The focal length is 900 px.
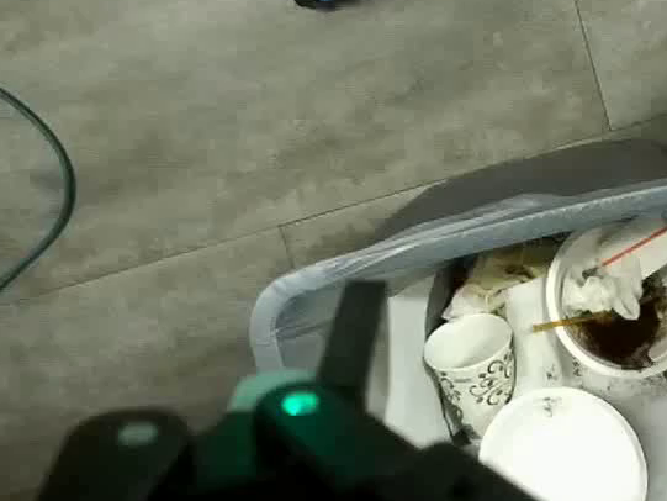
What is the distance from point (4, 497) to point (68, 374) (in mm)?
207

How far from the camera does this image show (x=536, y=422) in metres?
0.855

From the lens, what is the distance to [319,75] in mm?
1183

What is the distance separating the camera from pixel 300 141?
3.984ft

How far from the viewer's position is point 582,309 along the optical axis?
2.752 feet

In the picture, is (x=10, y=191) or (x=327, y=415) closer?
(x=327, y=415)

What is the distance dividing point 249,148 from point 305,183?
87 mm

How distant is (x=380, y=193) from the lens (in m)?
1.205

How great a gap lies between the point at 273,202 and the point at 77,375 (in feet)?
1.330

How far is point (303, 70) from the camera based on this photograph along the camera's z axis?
118.7 cm

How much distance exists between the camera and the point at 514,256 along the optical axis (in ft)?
2.825

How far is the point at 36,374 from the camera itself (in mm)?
1406

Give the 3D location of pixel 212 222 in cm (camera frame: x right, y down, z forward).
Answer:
(-16.2, -3.9, 127.8)

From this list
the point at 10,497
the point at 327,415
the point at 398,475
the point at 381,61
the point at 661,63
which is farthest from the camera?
the point at 10,497

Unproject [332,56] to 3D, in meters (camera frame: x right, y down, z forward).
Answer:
(0.000, -0.251, 1.172)

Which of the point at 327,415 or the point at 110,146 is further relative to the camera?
the point at 110,146

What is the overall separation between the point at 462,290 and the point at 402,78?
14.79 inches
